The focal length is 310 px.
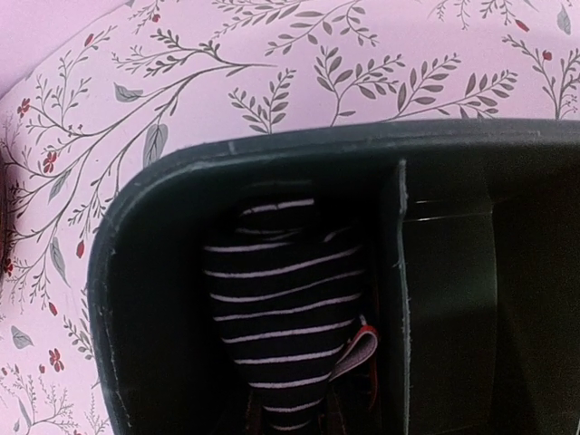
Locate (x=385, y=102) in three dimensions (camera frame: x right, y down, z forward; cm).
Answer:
(4.4, -5.2, 13.2)

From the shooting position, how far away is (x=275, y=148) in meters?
0.057

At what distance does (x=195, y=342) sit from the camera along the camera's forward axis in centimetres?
8.4

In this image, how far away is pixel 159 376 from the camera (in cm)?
6.5

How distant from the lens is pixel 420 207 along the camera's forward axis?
4.50 inches

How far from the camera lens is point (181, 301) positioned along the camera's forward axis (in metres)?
0.080

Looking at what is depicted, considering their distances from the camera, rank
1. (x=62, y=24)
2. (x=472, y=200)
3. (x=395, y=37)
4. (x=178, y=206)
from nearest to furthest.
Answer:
(x=178, y=206) < (x=472, y=200) < (x=395, y=37) < (x=62, y=24)

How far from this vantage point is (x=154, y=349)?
0.214 ft

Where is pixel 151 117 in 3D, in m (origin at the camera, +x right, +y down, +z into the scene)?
(-0.075, -0.053, 0.150)

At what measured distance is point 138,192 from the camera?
5.4cm

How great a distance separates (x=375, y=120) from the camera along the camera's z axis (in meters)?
0.132

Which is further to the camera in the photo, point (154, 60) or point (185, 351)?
point (154, 60)

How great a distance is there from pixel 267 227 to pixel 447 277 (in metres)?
0.084

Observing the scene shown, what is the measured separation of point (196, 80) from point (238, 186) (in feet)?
0.356

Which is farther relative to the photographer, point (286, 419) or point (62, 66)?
point (62, 66)

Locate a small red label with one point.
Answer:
[359,349]

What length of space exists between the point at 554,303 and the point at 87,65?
0.280 m

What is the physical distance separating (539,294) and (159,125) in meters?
0.188
